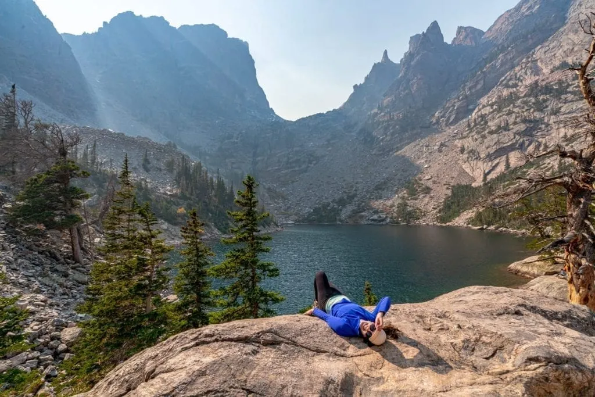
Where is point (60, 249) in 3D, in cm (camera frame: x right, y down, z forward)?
(-2532, 539, 3009)

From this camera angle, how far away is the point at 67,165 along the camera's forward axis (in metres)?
27.3

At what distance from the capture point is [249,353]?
5.09m

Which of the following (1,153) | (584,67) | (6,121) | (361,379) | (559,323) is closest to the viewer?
(361,379)

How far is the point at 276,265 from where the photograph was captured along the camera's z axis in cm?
5641

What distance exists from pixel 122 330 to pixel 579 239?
22.1 meters

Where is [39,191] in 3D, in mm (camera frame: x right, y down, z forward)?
(-24594, -665, 26922)

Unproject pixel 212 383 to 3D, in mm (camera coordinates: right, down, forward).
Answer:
(-1301, 2852, 4340)

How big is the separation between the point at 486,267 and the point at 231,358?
201 ft

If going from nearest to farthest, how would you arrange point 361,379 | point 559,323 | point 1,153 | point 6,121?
point 361,379 < point 559,323 < point 1,153 < point 6,121

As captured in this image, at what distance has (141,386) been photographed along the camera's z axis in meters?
4.50

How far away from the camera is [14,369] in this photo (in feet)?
39.9

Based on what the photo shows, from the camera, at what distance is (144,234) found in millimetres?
18234

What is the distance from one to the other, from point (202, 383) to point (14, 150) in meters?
49.2

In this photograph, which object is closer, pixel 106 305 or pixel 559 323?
pixel 559 323

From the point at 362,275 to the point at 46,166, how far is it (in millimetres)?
50553

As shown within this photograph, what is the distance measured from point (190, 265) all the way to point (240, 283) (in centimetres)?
345

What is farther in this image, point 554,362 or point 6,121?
point 6,121

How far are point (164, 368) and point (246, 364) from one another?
137 centimetres

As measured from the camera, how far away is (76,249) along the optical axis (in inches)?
1187

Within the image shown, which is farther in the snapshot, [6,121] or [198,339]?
[6,121]

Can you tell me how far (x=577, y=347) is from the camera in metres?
5.95

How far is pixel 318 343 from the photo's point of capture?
575 cm
